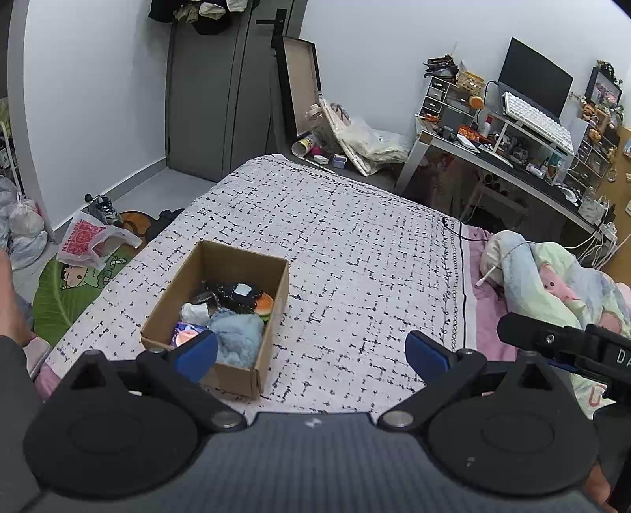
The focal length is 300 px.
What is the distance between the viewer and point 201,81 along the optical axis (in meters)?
1.257

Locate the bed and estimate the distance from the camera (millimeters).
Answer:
(355, 244), 635 millimeters

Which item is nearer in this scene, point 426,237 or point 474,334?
point 474,334

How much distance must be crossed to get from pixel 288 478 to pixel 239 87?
5.071 ft

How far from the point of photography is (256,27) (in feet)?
3.345

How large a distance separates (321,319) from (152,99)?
155.4 centimetres

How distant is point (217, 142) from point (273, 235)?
113.3 centimetres

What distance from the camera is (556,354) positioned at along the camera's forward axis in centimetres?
10.0

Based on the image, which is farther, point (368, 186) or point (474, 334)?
point (368, 186)

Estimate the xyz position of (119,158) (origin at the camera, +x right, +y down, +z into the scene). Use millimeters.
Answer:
(-1016, -549, 1233)

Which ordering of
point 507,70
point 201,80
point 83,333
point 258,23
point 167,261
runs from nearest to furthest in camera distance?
point 83,333
point 167,261
point 507,70
point 258,23
point 201,80

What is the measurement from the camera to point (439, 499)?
0.112 feet

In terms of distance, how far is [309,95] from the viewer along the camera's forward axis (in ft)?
3.461

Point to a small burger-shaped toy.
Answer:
(263, 305)

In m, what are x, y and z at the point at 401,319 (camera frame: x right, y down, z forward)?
(0.155, 0.099, 0.487)

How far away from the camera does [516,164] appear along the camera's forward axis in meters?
0.860

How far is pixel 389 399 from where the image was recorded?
0.375 metres

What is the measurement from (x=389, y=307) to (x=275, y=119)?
30.04 inches

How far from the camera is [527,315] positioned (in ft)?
1.533
